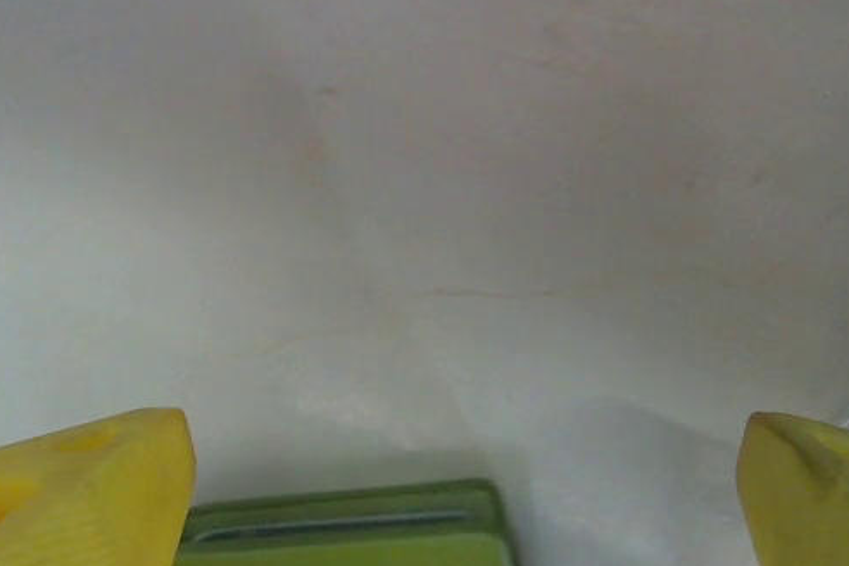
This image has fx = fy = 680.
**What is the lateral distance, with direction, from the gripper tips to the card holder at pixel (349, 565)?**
Left by 22 mm

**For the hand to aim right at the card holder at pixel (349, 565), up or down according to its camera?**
Down

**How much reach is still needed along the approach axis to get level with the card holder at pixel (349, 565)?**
Around 12 mm

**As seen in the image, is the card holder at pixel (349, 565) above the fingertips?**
No

